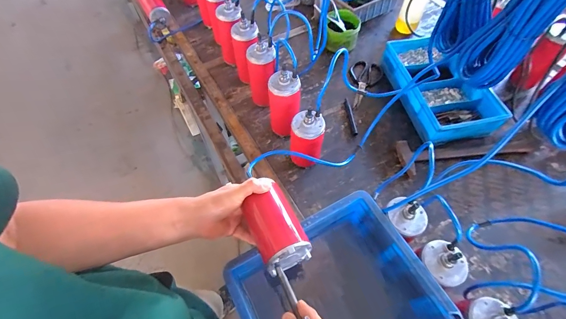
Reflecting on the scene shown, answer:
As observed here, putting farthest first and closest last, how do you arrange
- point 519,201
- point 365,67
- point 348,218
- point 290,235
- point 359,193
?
point 365,67 > point 519,201 > point 348,218 > point 359,193 > point 290,235

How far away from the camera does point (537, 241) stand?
2.007ft

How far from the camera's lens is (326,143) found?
76.7cm

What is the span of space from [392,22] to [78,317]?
1130mm

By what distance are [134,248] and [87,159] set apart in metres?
1.688

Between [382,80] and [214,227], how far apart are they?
70.2cm

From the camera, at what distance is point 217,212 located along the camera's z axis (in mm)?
441

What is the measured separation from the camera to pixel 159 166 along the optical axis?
166.9cm

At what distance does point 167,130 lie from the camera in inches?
69.24

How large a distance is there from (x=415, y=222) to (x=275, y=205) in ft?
0.846

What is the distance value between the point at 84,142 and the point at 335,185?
5.890 ft

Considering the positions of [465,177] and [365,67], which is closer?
[465,177]

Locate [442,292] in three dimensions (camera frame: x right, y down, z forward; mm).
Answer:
(251, 210, 443)

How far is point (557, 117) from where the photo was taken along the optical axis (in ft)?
1.108

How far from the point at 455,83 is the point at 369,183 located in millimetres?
401

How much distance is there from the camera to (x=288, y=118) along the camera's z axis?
0.697 meters

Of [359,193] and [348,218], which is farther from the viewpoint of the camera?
[348,218]

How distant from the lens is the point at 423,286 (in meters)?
0.457

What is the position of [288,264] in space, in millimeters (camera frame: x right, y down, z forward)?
(8, 164, 440)

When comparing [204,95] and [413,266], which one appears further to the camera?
[204,95]

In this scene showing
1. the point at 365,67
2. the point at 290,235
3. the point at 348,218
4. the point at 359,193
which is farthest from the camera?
the point at 365,67

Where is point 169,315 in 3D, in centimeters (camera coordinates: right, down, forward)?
(-13.6, 18.7, 33.8)

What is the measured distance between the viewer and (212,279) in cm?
126.8
